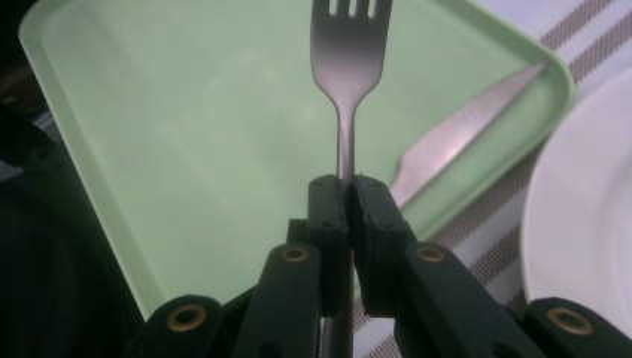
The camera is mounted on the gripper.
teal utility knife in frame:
no
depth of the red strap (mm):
red strap not found
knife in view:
yes
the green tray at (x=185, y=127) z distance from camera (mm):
231
